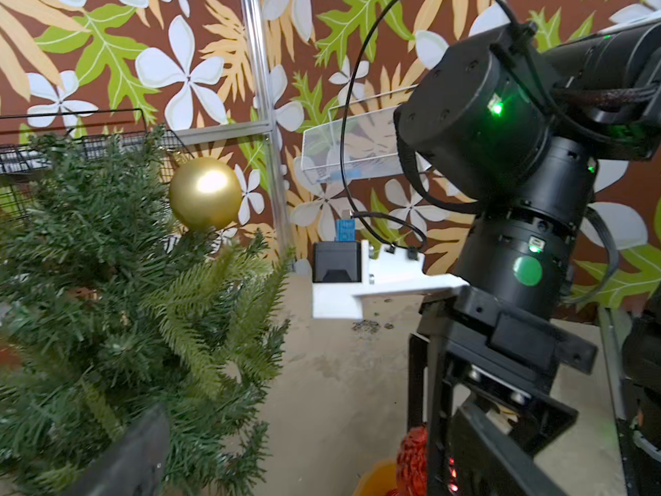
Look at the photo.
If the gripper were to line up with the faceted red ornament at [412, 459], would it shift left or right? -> right
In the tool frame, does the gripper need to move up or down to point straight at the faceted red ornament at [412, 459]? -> down
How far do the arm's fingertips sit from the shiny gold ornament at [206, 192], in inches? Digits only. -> 7.9
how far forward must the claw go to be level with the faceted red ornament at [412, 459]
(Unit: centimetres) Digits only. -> 5.8
